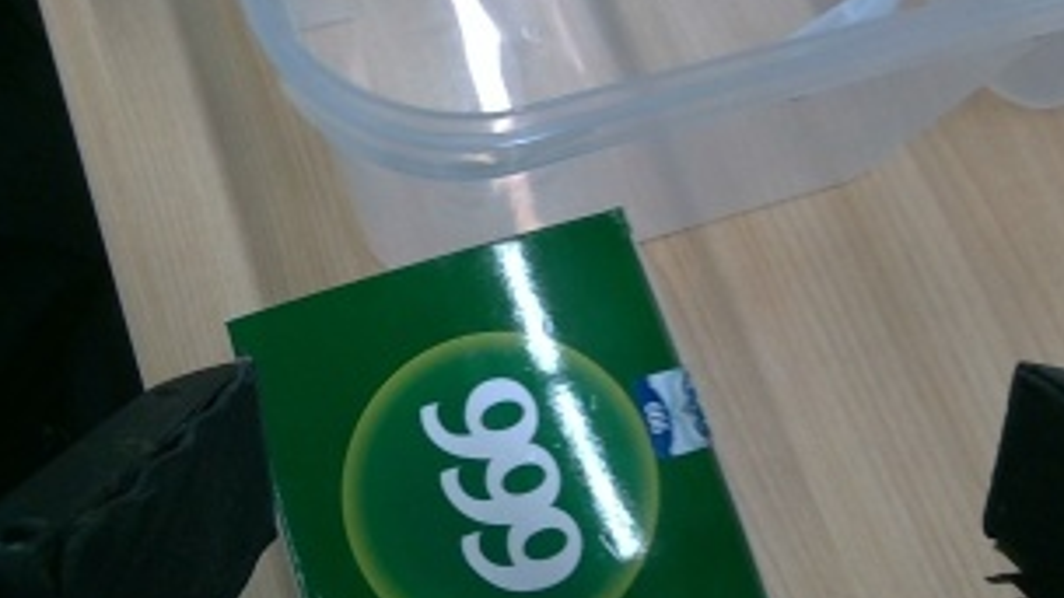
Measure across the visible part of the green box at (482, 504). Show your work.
Physical size ≈ 7.4 cm
Edge pixels: (294, 562), (706, 437)
Size in pixels = √((706 − 294)² + (562 − 437)²) = 431 px
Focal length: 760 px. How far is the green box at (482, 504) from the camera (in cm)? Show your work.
Distance from the camera = focal length × physical size ÷ size in pixels = 760 × 7.4 ÷ 431 = 13.0 cm
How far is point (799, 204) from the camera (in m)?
0.24
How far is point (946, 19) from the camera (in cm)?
14.5
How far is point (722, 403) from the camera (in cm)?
22.1
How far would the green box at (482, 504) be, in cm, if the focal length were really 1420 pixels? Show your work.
Distance from the camera = focal length × physical size ÷ size in pixels = 1420 × 7.4 ÷ 431 = 24.4 cm
